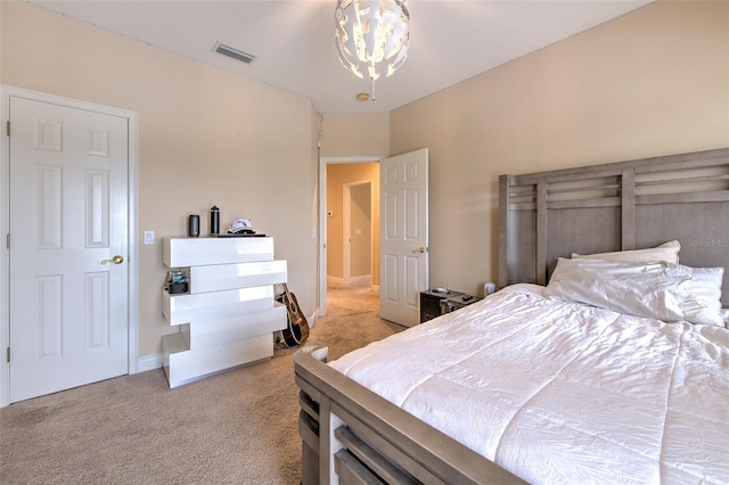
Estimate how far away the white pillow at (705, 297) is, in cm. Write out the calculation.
Edge pixels: (704, 267), (704, 324)
Physical span ≈ 30.6 cm
Span in the image = 324 - 267 = 57 px
Focal length ≈ 310 px
Depth = focal length · physical span / span in the image = 310 · 30.6 / 57 = 166.4 cm
